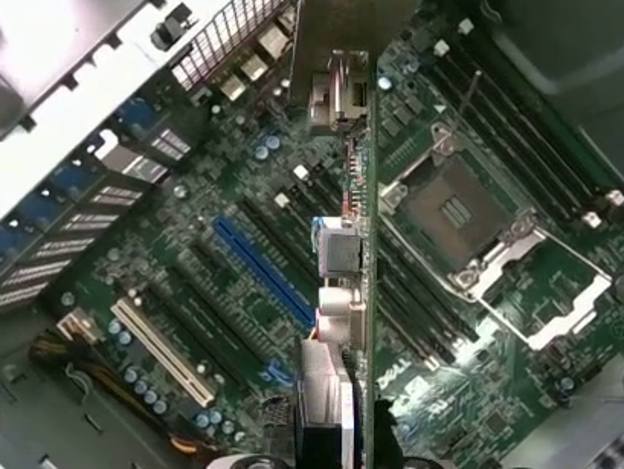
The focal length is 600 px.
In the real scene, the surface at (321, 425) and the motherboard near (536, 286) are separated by 30.9 centimetres, point to point.
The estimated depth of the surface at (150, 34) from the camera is 23.4 centimetres.
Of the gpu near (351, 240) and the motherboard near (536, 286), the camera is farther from the motherboard.
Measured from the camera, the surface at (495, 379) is 39.5 centimetres away.
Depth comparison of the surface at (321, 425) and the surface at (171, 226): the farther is the surface at (171, 226).
